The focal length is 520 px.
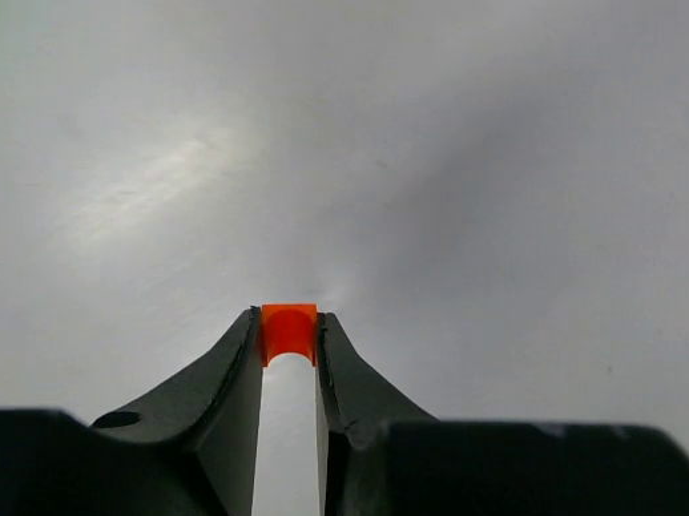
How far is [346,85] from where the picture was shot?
10.48 inches

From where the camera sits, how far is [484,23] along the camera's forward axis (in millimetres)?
265

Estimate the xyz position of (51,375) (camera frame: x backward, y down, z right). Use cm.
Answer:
(-28.5, 6.7, -16.7)

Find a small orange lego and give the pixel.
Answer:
(287, 335)

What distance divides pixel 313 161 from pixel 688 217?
0.207 meters

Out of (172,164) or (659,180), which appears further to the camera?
(659,180)

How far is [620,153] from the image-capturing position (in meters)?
0.284

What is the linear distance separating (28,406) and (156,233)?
12.9 cm

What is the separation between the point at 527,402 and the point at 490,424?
30.1 centimetres

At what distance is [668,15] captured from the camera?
0.272 m

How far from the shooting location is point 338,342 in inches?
4.55

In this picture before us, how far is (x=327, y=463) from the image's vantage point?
3.2 centimetres

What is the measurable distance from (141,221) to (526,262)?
210 millimetres

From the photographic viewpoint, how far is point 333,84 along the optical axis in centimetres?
26.5

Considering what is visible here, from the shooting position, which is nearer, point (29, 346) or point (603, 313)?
point (29, 346)

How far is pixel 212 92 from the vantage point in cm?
26.2

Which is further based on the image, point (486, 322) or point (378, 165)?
point (486, 322)

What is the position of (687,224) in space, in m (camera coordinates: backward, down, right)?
(-0.295, -0.019, 0.187)
